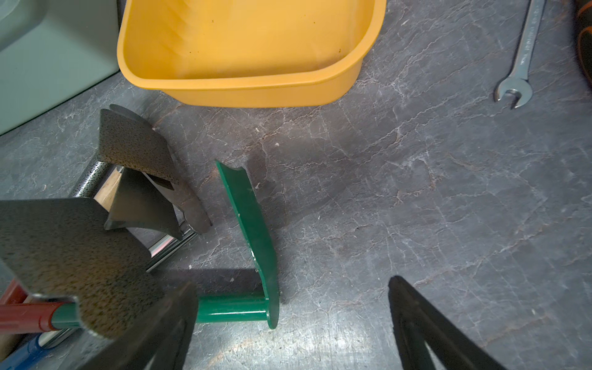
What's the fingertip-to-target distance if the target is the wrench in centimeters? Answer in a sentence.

It measures 24.4 centimetres.

